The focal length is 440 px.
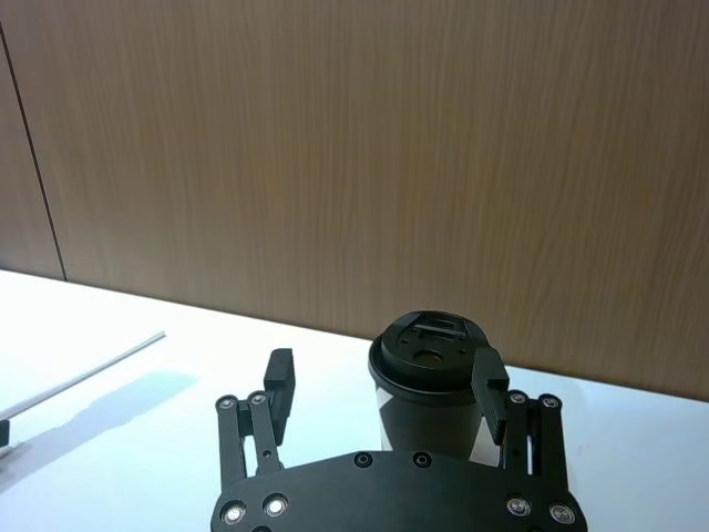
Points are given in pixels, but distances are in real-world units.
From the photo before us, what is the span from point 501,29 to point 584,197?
15.8 centimetres

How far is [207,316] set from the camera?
54.3 centimetres

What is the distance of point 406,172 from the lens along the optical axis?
41.7 cm

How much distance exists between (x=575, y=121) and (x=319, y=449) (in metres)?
0.341

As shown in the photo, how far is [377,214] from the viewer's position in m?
0.442

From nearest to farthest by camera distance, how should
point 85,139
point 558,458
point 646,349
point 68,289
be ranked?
point 558,458, point 646,349, point 85,139, point 68,289

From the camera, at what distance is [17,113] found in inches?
21.30

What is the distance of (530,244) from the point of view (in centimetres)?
40.6

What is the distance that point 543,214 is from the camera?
1.287 ft

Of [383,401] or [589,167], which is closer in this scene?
[383,401]

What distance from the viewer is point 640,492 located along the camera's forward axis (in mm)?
317

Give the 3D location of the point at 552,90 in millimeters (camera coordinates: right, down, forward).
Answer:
(161, -144, 354)

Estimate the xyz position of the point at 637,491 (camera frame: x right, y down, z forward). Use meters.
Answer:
(0.207, 0.166, 0.317)

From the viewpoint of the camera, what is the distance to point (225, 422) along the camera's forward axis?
145 millimetres

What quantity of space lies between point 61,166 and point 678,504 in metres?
0.719

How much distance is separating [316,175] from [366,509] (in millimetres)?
378

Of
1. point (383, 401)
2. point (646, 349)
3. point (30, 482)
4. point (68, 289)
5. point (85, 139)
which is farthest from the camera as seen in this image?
point (68, 289)

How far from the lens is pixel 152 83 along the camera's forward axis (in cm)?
46.7

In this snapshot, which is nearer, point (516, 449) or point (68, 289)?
point (516, 449)

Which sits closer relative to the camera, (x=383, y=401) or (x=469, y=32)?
(x=383, y=401)

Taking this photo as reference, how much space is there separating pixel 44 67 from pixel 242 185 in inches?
10.94

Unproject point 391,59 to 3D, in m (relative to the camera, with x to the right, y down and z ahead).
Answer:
(0.031, -0.184, 0.384)

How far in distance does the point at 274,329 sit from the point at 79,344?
0.706ft
